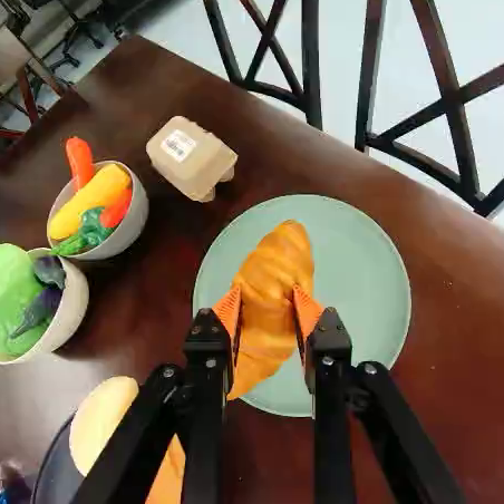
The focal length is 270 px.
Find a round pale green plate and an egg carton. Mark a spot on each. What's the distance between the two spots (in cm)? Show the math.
Round pale green plate: pixel (370, 264), depth: about 30.5 cm
Egg carton: pixel (193, 158), depth: about 37.5 cm
Difference across the image: about 26.7 cm
Depth difference = 37.5 - 30.5 = 7.0 cm
Straight-line distance = sqrt(difference across the image^2 + depth difference^2) = sqrt(26.7^2 + 7.0^2) = 27.6 cm
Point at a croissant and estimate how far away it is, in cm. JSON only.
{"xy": [277, 275], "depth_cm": 18.9}
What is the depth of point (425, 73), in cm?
128.9
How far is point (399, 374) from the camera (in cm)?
26.6
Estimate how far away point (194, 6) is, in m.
2.211
